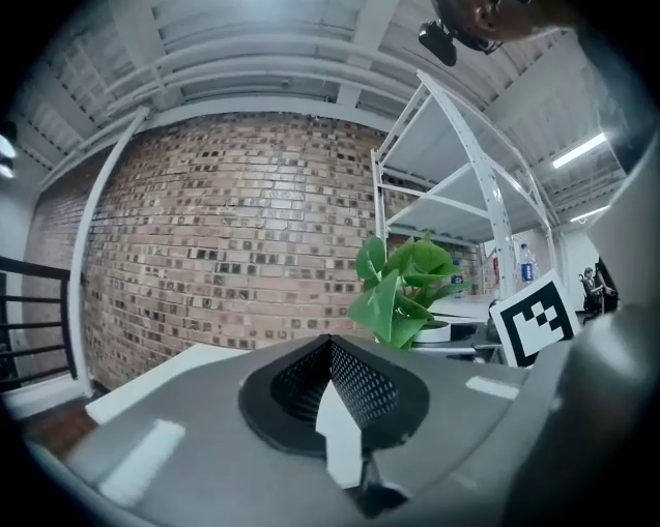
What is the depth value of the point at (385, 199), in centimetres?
It's 92.7 centimetres away.
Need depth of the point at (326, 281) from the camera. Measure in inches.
Its depth is about 30.6 inches.
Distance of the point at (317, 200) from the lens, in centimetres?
It's 83.3 centimetres away.
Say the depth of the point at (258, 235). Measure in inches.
That's 29.3 inches.
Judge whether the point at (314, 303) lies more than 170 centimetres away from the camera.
no
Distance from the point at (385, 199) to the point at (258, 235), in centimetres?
Estimated: 79.3 centimetres.
